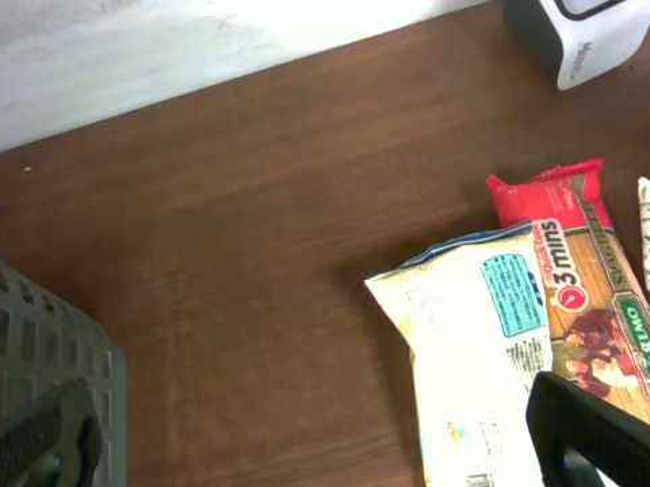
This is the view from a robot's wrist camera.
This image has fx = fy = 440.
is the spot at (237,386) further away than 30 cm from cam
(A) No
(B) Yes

B

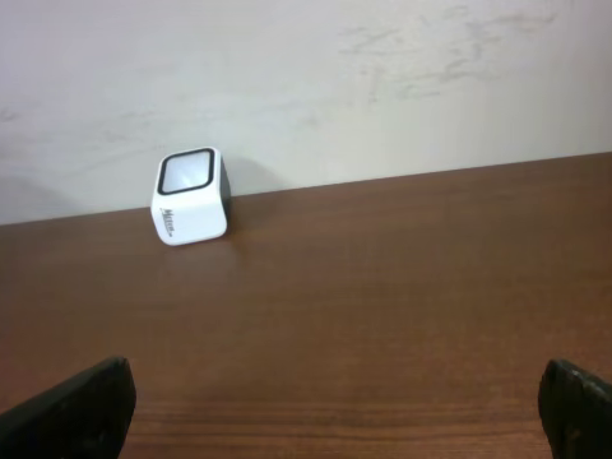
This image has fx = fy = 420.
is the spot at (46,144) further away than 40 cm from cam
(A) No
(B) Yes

B

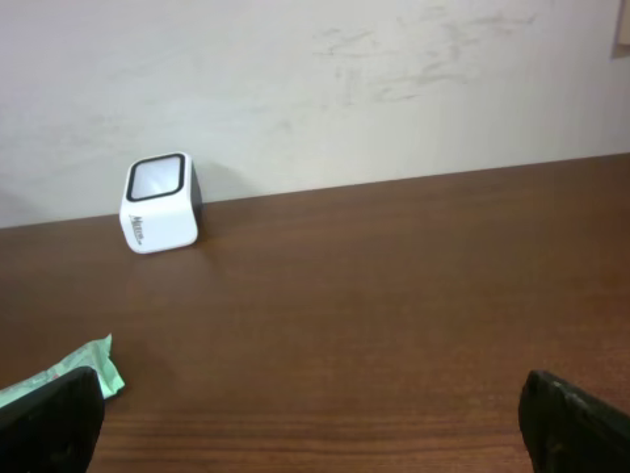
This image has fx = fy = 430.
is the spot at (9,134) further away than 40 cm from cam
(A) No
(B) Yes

B

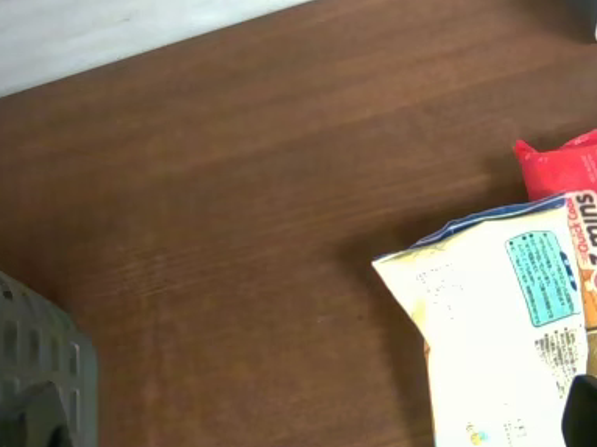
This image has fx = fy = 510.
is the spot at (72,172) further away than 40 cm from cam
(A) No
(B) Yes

B

